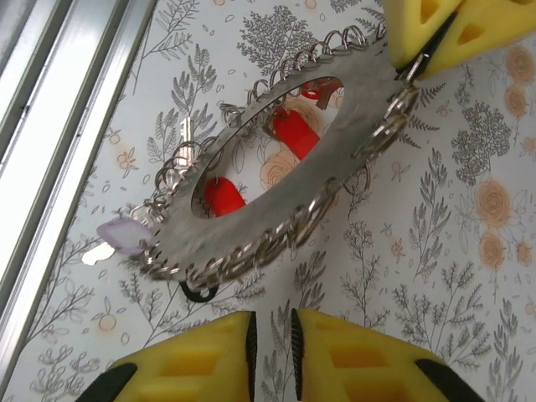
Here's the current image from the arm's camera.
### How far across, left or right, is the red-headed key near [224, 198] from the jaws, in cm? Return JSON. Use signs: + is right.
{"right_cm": -2.9}

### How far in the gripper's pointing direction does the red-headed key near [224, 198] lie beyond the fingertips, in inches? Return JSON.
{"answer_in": 4.7}

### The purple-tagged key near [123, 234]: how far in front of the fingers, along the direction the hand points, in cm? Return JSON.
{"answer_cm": 9.7}

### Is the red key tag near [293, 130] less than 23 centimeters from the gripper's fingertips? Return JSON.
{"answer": true}

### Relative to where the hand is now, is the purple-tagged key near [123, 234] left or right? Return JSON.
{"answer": "left"}

